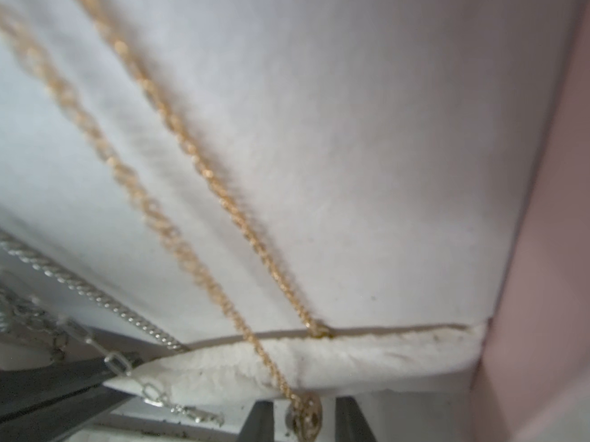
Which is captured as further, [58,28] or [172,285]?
[172,285]

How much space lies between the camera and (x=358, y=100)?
41 mm

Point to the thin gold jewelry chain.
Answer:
[165,233]

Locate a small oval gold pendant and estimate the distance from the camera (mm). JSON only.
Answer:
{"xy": [306, 418], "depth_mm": 92}

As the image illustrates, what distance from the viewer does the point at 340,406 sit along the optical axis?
3.34 inches

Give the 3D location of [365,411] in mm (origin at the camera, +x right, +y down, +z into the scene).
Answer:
(26, 67, 109)

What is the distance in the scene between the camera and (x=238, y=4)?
36 millimetres

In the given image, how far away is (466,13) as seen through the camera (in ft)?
0.115

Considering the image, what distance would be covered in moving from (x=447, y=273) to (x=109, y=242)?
7.3 cm

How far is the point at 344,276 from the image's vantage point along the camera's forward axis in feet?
0.218

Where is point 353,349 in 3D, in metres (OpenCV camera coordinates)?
(0.016, 0.034, 0.083)

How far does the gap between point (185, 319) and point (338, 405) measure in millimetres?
53

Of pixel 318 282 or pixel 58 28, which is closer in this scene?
pixel 58 28

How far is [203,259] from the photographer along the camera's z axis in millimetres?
70

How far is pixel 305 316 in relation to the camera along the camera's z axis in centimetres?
8.0

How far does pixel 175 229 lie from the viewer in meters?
0.061

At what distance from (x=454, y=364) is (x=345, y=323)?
3.2cm
